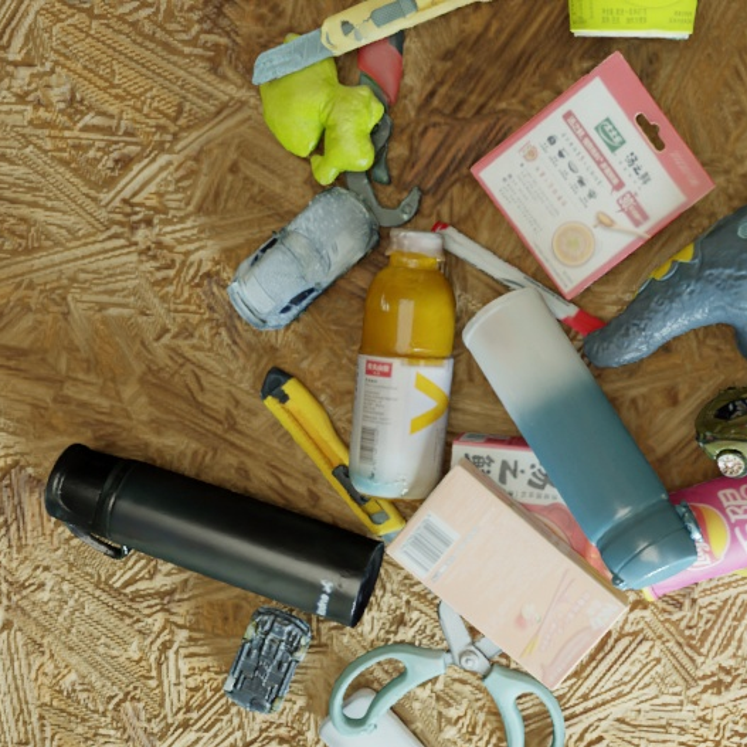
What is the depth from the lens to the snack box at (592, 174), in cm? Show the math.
Edges: (517, 234), (666, 118)
Physical size across the line of sight ≈ 13.0 cm
Size in pixels = √((666 - 517)² + (234 - 118)²) = 189 px
Focal length ≈ 1300 px
Distance from the camera = focal length × physical size / size in pixels = 1300 × 13.0 / 189 = 89.4 cm
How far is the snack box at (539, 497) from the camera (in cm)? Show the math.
Edges: (451, 449), (606, 567)
Physical size across the line of sight ≈ 14.2 cm
Size in pixels = √((606 - 451)² + (567 - 449)²) = 195 px
Distance from the camera = focal length × physical size / size in pixels = 1300 × 14.2 / 195 = 94.7 cm
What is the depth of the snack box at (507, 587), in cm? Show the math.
Edges: (421, 503), (595, 647)
Physical size across the line of sight ≈ 15.9 cm
Size in pixels = √((595 - 421)² + (647 - 503)²) = 226 px
Distance from the camera = focal length × physical size / size in pixels = 1300 × 15.9 / 226 = 91.5 cm
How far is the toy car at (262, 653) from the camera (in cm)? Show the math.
Edges: (289, 611), (248, 710)
Physical size across the line of sight ≈ 8.1 cm
Size in pixels = √((289 - 248)² + (710 - 611)²) = 107 px
Distance from the camera = focal length × physical size / size in pixels = 1300 × 8.1 / 107 = 98.4 cm
